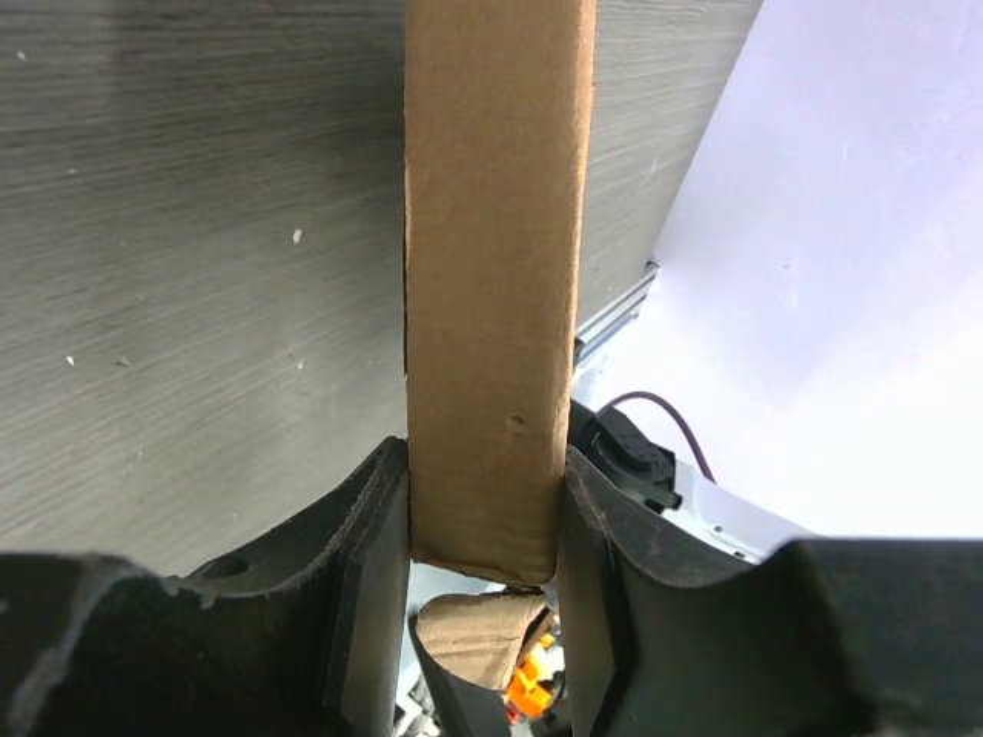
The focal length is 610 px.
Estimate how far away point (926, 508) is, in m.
0.691
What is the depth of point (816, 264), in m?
0.633
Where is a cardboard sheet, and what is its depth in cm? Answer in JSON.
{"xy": [496, 68], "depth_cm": 9.9}
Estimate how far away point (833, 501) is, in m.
0.749
